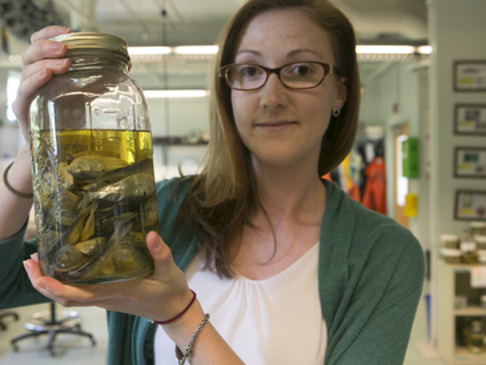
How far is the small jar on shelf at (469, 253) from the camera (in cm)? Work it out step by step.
Endpoints: (468, 240), (468, 263)
Physical size ≈ 18.0 cm
Size in the image = 263 - 240 = 23 px
Focal length ≈ 460 px
Depth = focal length * physical size / size in the image = 460 * 18.0 / 23 = 360.0 cm
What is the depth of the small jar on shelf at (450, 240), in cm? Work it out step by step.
Endpoints: (440, 241), (459, 241)
Physical size ≈ 15.5 cm
Size in the image = 459 - 440 = 19 px
Depth = focal length * physical size / size in the image = 460 * 15.5 / 19 = 375.3 cm
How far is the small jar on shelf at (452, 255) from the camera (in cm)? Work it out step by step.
Endpoints: (440, 254), (461, 254)
Physical size ≈ 16.3 cm
Size in the image = 461 - 440 = 21 px
Depth = focal length * physical size / size in the image = 460 * 16.3 / 21 = 357.0 cm
